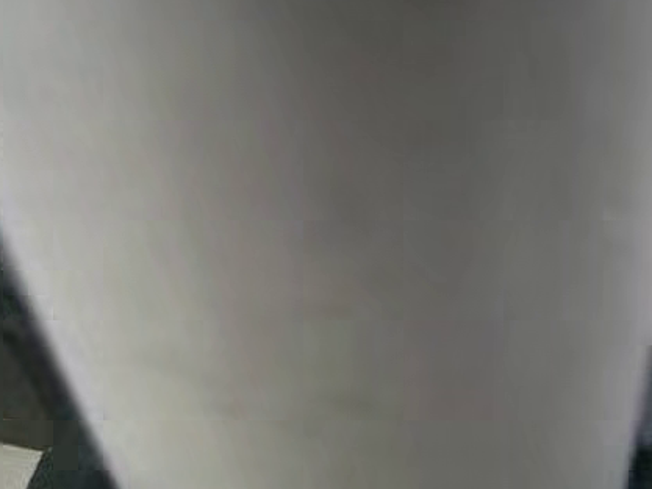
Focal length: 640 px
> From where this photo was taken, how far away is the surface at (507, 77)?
~42 millimeters.
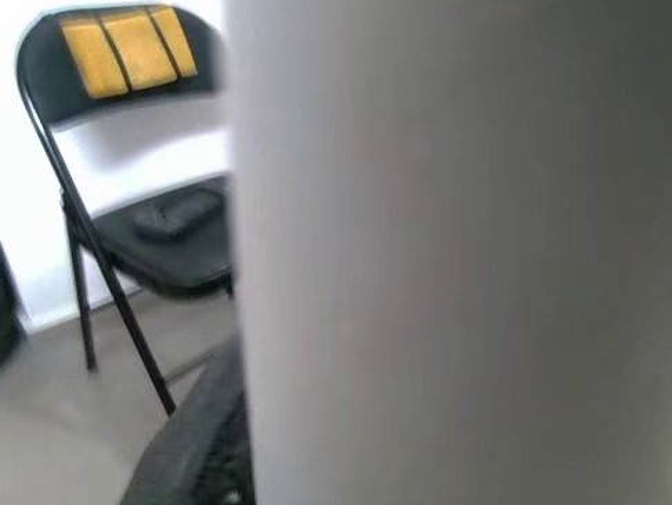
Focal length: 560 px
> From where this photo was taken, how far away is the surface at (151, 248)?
~876 millimeters.
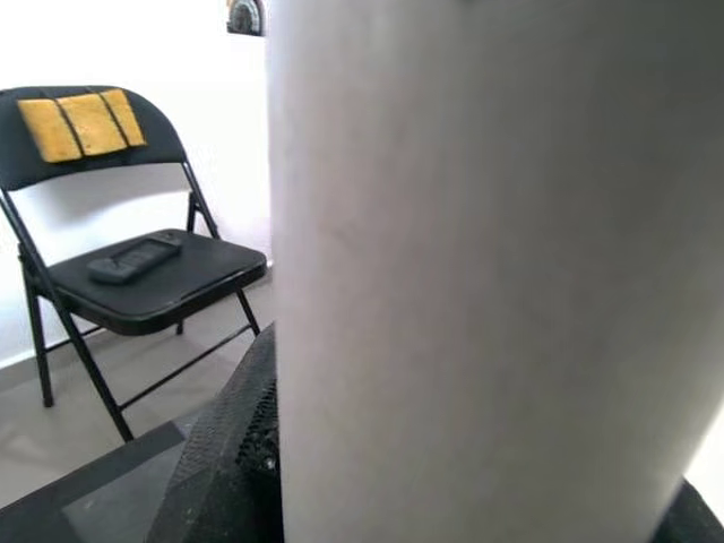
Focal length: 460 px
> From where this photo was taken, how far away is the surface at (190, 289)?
~853 millimeters.
